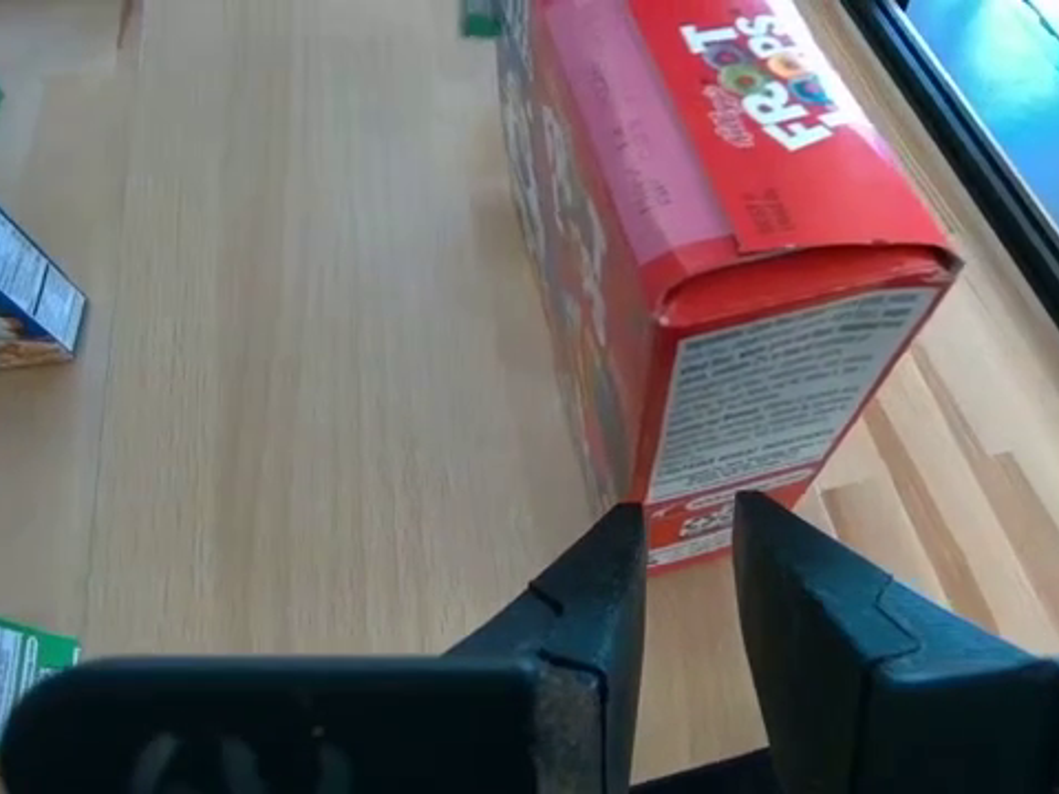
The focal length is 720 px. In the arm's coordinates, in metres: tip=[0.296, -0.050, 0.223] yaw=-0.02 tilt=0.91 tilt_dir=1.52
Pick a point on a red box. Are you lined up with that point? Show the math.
Red box: at (722, 245)
Going straight down, the gripper lands at: (653, 649)
Error right in the picture ≈ 0.000 m
Error up in the picture ≈ 0.019 m
Picture right, in the arm's axes = (cos(yaw), sin(yaw)) = (cos(-0.02), sin(-0.02)) = (1.000, -0.020)
Picture up, in the arm's axes = (-sin(yaw), cos(yaw)) = (0.020, 1.000)
Move = error right × picture right + error up × picture up = 0.000 × (1.000, -0.020) + 0.019 × (0.020, 1.000) = (0.000, 0.019) m
Goal = tip + move = (0.296, -0.050) + (0.000, 0.019) = (0.296, -0.031) m
Distance to move = √(0.000² + 0.019²) = 0.019 m
Lined up (within 0.02 m)? 0.019 < 0.02, so yes
